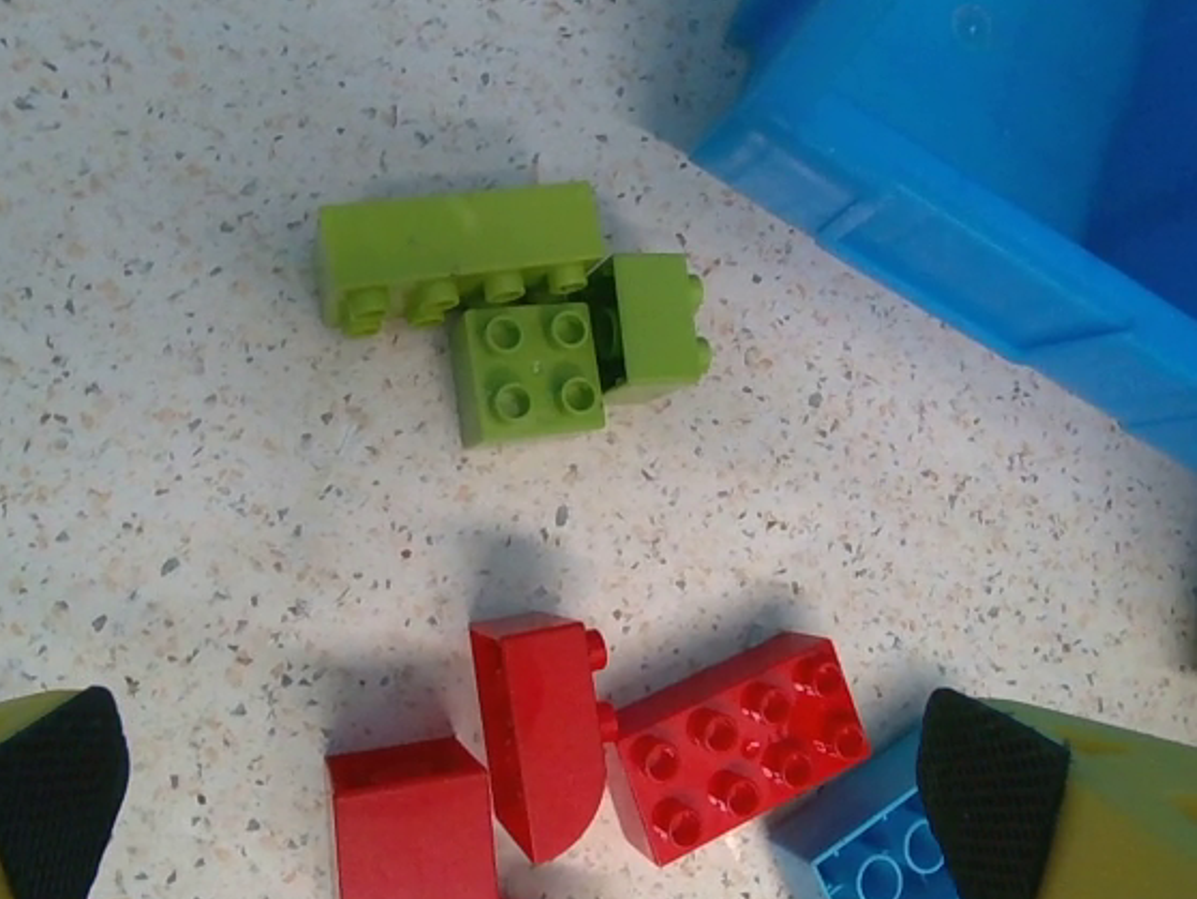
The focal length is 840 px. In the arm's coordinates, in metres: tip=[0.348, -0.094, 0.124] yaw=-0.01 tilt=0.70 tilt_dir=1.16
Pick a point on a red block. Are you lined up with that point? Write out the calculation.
Red block: at (408, 842)
Spot straight below the gripper: (377, 647)
Gap right in the image: about 0.002 m
Gap up in the image: about -0.035 m
Image right, in the arm's axes = (cos(yaw), sin(yaw)) = (cos(-0.01), sin(-0.01)) = (1.000, -0.010)
Image up, in the arm's axes = (-sin(yaw), cos(yaw)) = (0.010, 1.000)
Move = gap right * image right + gap up * image up = 0.002 * (1.000, -0.010) + (-0.035) * (0.010, 1.000) = (0.002, -0.035) m
Target = tip + move = (0.348, -0.094) + (0.002, -0.035) = (0.350, -0.129) m
Distance to move = sqrt(0.002^2 + (-0.035)^2) = 0.035 m
Lined up (within 0.02 m)? 0.035 >= 0.02, so no
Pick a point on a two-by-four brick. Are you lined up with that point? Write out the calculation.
Two-by-four brick: at (739, 747)
Spot straight below the gripper: (377, 647)
Gap right in the image: about 0.085 m
Gap up in the image: about -0.023 m
Image right, in the arm's axes = (cos(yaw), sin(yaw)) = (cos(-0.01), sin(-0.01)) = (1.000, -0.010)
Image up, in the arm's axes = (-sin(yaw), cos(yaw)) = (0.010, 1.000)
Move = gap right * image right + gap up * image up = 0.085 * (1.000, -0.010) + (-0.023) * (0.010, 1.000) = (0.085, -0.024) m
Target = tip + move = (0.348, -0.094) + (0.085, -0.024) = (0.433, -0.118) m
Distance to move = sqrt(0.085^2 + (-0.024)^2) = 0.088 m
Lined up (within 0.02 m)? 0.088 >= 0.02, so no
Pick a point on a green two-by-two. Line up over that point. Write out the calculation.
Green two-by-two: at (530, 372)
Spot straight below the gripper: (377, 647)
Gap right in the image: about 0.031 m
Gap up in the image: about 0.065 m
Image right, in the arm's axes = (cos(yaw), sin(yaw)) = (cos(-0.01), sin(-0.01)) = (1.000, -0.010)
Image up, in the arm's axes = (-sin(yaw), cos(yaw)) = (0.010, 1.000)
Move = gap right * image right + gap up * image up = 0.031 * (1.000, -0.010) + 0.065 * (0.010, 1.000) = (0.032, 0.065) m
Target = tip + move = (0.348, -0.094) + (0.032, 0.065) = (0.380, -0.029) m
Distance to move = sqrt(0.032^2 + 0.065^2) = 0.072 m
Lined up already (within 0.02 m)? 0.072 >= 0.02, so no
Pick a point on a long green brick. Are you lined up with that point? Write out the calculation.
Long green brick: at (457, 254)
Spot straight below the gripper: (377, 647)
Gap right in the image: about 0.010 m
Gap up in the image: about 0.088 m
Image right, in the arm's axes = (cos(yaw), sin(yaw)) = (cos(-0.01), sin(-0.01)) = (1.000, -0.010)
Image up, in the arm's axes = (-sin(yaw), cos(yaw)) = (0.010, 1.000)
Move = gap right * image right + gap up * image up = 0.010 * (1.000, -0.010) + 0.088 * (0.010, 1.000) = (0.011, 0.088) m
Target = tip + move = (0.348, -0.094) + (0.011, 0.088) = (0.359, -0.006) m
Distance to move = sqrt(0.011^2 + 0.088^2) = 0.089 m
Lined up (within 0.02 m)? 0.089 >= 0.02, so no
